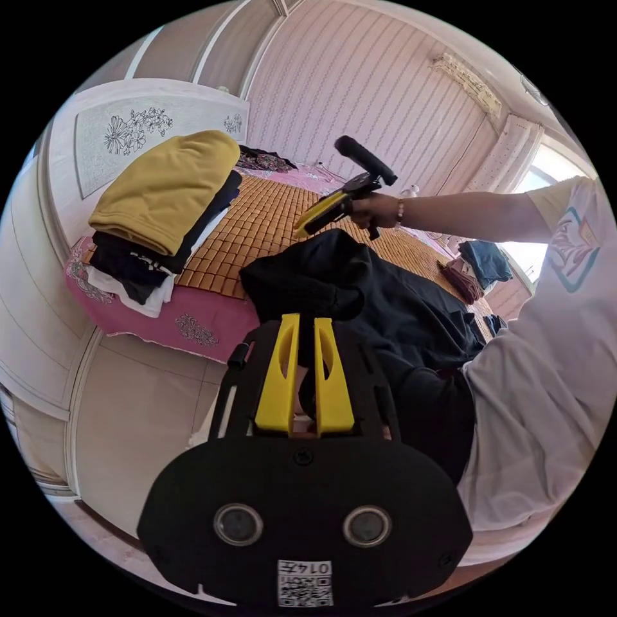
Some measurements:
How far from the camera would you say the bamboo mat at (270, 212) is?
Looks like 21.7 in.
